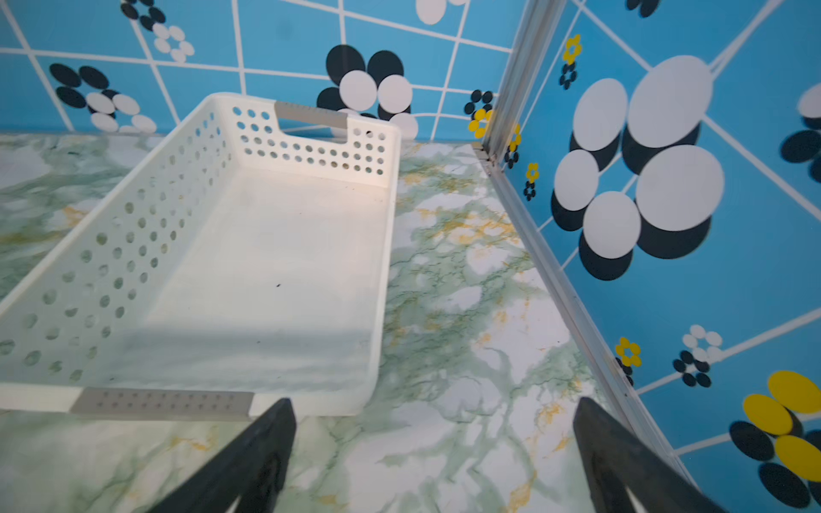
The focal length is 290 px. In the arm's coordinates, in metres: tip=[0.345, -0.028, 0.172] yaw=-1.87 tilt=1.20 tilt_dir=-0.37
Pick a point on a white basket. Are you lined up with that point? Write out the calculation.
White basket: pixel (212, 287)
Spot straight below the gripper: (385, 475)
Gap right in the image: about -0.174 m
Gap up in the image: about 0.125 m
Image right, in the arm's axes = (cos(yaw), sin(yaw)) = (cos(-1.87), sin(-1.87)) = (-0.295, -0.956)
Image up, in the arm's axes = (-sin(yaw), cos(yaw)) = (0.956, -0.295)
Move = gap right * image right + gap up * image up = -0.174 * (-0.295, -0.956) + 0.125 * (0.956, -0.295) = (0.171, 0.129) m
Goal = tip + move = (0.345, -0.028) + (0.171, 0.129) = (0.516, 0.101) m
Distance to move = sqrt(0.171^2 + 0.129^2) = 0.214 m
Lined up (within 0.02 m)? 0.214 >= 0.02, so no
